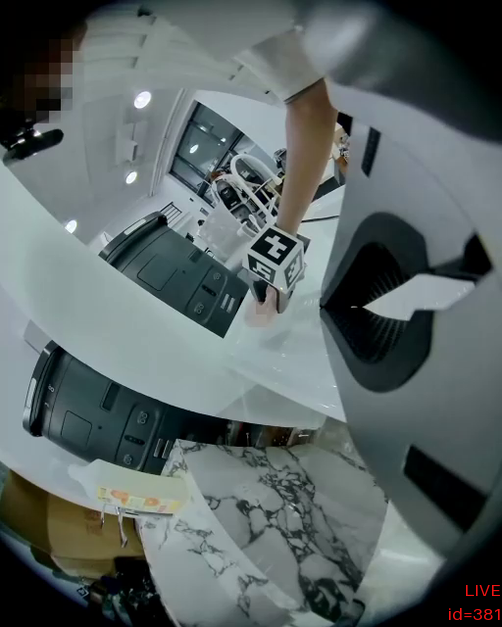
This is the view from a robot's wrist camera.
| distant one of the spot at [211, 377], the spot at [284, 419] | the spot at [284, 419] |
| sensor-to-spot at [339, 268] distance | 7.6 cm |
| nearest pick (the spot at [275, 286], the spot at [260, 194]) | the spot at [275, 286] |
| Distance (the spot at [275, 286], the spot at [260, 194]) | 277.5 cm |
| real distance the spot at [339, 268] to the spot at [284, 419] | 64.6 cm |
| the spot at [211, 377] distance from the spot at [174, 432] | 46.8 cm |
